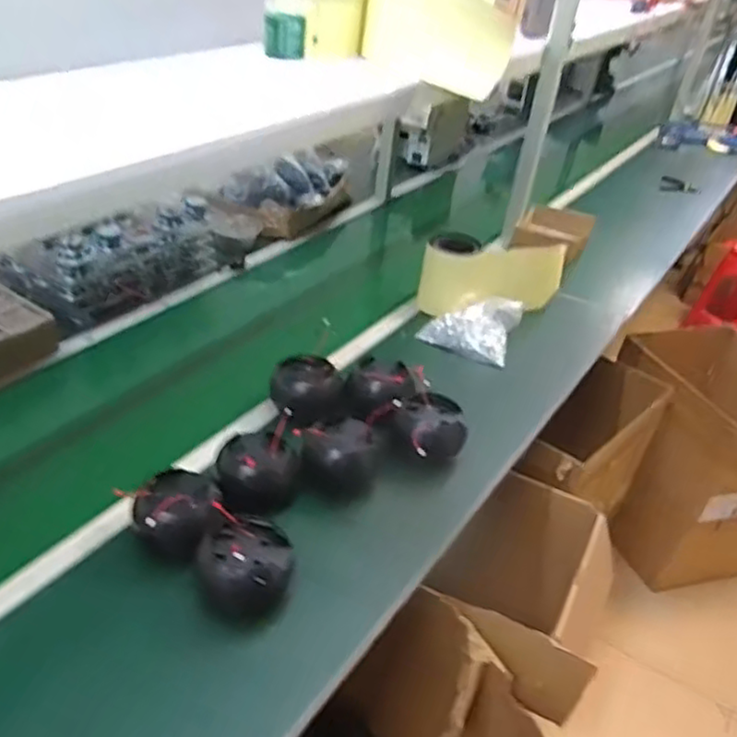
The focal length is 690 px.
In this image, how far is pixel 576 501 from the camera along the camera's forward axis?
1.475 m

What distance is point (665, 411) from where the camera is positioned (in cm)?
181.1

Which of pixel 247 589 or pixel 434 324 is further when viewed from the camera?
pixel 434 324

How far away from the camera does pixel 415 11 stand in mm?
1315

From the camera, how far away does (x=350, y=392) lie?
122.1cm

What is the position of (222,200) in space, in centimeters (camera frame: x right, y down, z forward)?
(-38.5, -43.4, 182.8)

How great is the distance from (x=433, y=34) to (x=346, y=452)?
0.759 metres

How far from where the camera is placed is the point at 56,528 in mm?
1155

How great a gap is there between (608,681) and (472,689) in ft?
2.661

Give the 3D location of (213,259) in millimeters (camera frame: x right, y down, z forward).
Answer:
(-384, -263, 1700)

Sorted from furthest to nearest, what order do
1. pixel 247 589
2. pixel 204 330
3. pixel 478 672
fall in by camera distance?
pixel 204 330 > pixel 478 672 > pixel 247 589

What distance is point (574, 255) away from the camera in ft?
6.054

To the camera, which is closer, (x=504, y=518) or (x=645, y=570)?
(x=504, y=518)

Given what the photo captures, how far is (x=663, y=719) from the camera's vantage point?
5.536ft

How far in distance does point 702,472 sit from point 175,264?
4.591 ft

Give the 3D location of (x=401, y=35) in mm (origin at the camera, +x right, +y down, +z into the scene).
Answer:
(57, -612, 1349)

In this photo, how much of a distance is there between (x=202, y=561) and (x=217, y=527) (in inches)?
2.01

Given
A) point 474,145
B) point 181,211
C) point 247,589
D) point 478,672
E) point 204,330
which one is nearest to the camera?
point 247,589

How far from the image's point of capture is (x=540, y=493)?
149.2cm

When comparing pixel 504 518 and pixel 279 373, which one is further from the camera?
pixel 504 518

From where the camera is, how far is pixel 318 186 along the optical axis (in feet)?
6.426

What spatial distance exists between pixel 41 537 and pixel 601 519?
3.598 feet

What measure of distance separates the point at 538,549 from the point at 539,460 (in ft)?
0.637
